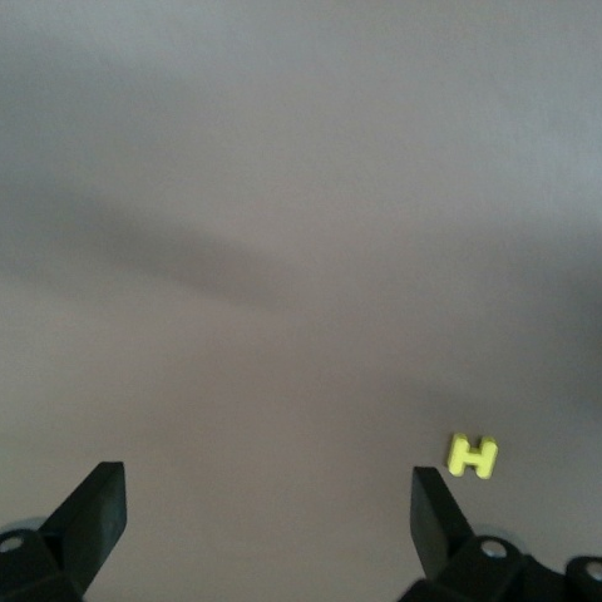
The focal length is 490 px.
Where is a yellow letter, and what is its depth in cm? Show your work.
Location: (464, 457)
Edge pixels: (450, 454), (496, 458)
Size in pixels = √((496 - 450)² + (458 - 454)²) = 46 px
True size ≈ 3.3 cm
Depth = focal length × true size / size in pixels = 490 × 3.3 / 46 = 35.2 cm
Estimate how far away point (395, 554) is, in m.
0.401
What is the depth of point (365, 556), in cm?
40.4
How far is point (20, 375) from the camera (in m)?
0.365
